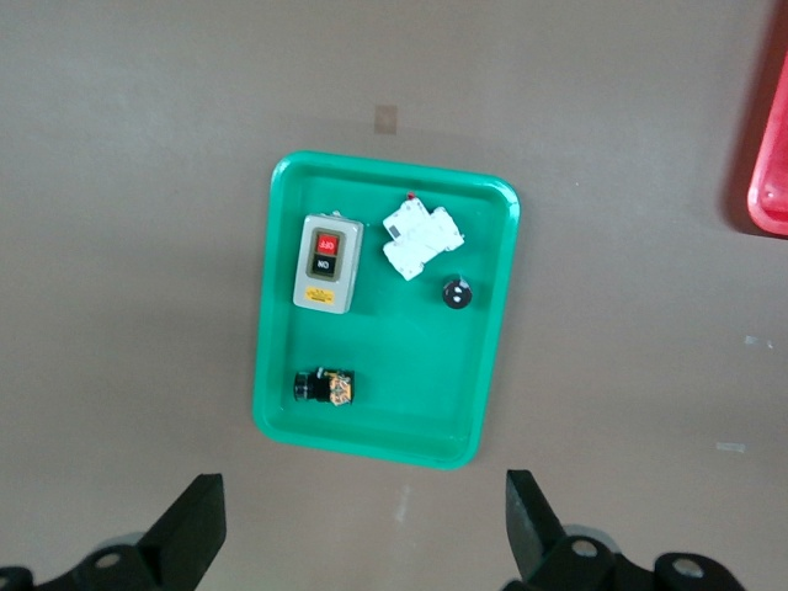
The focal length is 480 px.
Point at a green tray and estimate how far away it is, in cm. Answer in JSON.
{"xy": [420, 356], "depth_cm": 55.5}
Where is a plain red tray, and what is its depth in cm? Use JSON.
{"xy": [767, 200], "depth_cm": 48.1}
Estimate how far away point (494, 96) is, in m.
0.50
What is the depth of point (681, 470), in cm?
55.3
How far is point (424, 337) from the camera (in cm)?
55.1
